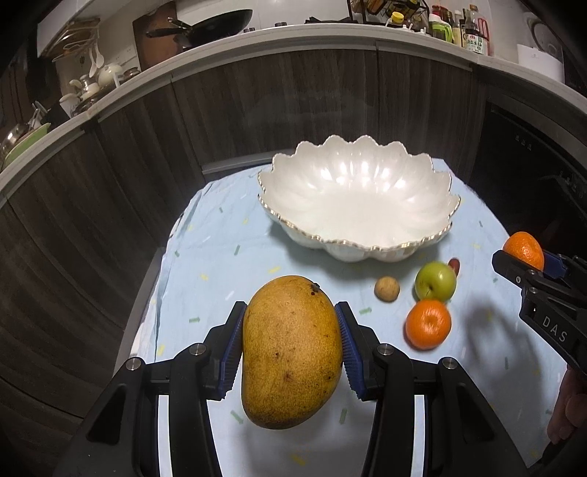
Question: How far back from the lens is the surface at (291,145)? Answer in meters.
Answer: 0.635 m from the camera.

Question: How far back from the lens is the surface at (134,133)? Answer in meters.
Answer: 0.548 m from the camera.

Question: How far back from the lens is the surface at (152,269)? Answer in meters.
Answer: 0.892 m from the camera.

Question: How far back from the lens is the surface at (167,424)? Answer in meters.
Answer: 0.149 m from the camera.

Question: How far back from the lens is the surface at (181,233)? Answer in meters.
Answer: 0.337 m from the camera.

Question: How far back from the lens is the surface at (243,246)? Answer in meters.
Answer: 0.308 m from the camera.

